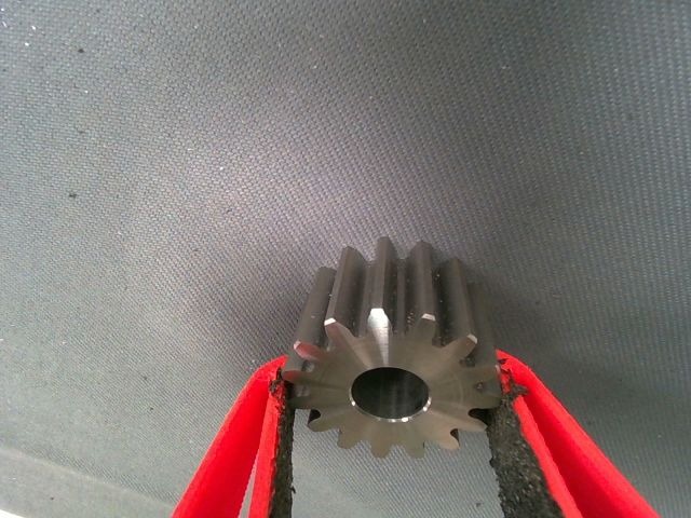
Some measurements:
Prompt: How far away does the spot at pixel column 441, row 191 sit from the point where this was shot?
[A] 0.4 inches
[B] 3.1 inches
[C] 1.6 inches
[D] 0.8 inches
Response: [B] 3.1 inches

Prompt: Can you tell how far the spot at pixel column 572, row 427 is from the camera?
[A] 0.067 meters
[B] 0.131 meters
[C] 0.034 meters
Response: [A] 0.067 meters

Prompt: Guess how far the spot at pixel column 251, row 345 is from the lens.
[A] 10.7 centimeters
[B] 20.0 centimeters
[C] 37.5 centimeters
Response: [A] 10.7 centimeters

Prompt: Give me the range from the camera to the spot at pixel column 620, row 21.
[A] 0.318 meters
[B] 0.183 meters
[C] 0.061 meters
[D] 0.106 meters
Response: [C] 0.061 meters

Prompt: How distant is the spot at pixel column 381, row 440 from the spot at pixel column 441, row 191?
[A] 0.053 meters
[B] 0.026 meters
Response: [A] 0.053 meters

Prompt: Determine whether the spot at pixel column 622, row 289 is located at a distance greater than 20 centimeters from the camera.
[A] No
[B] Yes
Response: [A] No

